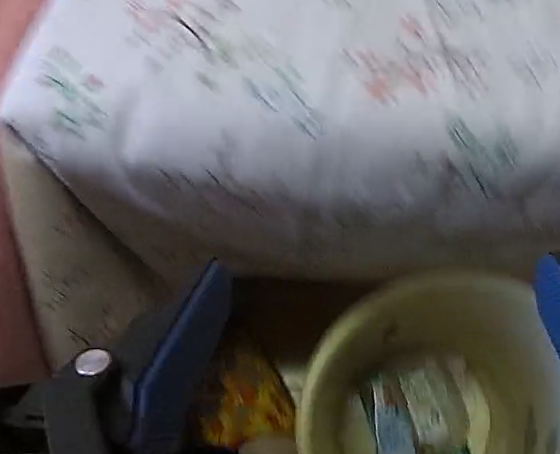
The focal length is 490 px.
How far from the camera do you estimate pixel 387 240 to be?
0.20 meters

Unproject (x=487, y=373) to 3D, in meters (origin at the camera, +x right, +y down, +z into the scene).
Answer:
(0.205, 0.160, 0.461)

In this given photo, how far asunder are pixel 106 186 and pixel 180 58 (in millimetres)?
63

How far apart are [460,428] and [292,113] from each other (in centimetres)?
40.8

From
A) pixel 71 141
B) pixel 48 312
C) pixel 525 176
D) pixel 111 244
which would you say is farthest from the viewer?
pixel 111 244

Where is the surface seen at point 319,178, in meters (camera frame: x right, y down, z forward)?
(0.015, -0.018, 0.181)

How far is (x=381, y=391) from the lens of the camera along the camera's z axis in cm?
47.3

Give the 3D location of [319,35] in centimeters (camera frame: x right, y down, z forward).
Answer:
(1.6, -8.4, 20.2)

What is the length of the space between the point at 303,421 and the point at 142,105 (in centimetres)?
21.2

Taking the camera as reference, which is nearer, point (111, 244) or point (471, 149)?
point (471, 149)

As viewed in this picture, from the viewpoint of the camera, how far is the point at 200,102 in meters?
0.19

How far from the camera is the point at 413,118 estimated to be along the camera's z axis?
0.588 ft

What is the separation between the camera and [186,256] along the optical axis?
249 millimetres

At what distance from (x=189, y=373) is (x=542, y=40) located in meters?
0.21

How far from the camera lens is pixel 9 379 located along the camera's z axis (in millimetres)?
218

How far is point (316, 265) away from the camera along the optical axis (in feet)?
0.76

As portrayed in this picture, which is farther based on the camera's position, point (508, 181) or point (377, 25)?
point (377, 25)

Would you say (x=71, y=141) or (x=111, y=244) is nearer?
(x=71, y=141)

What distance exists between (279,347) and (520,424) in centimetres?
26.7

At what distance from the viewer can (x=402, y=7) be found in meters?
0.21

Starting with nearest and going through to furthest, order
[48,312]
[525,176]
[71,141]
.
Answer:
[525,176], [71,141], [48,312]

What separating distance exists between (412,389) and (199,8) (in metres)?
0.40

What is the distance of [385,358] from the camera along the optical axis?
0.47 metres
